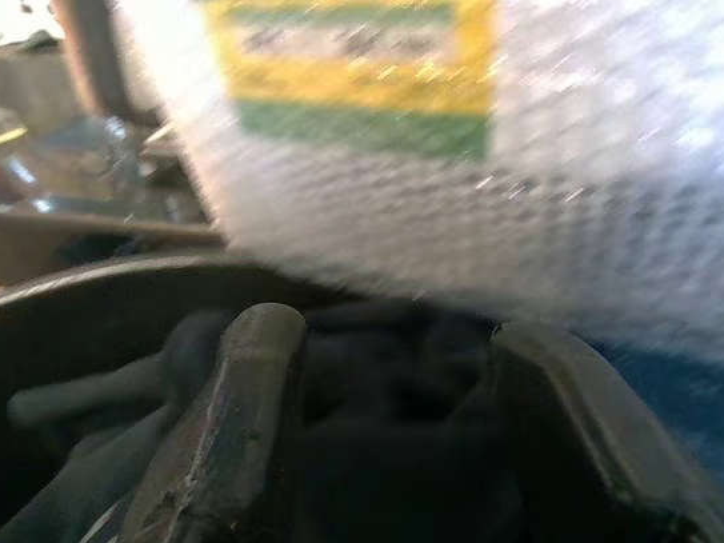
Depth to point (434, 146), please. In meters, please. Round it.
0.15 meters
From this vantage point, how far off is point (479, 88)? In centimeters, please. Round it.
14 centimeters
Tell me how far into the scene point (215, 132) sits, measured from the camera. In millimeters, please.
191 millimeters
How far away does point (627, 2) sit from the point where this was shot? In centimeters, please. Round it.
11 centimeters
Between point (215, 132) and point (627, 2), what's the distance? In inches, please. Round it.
5 inches
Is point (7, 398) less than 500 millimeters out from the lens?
Yes
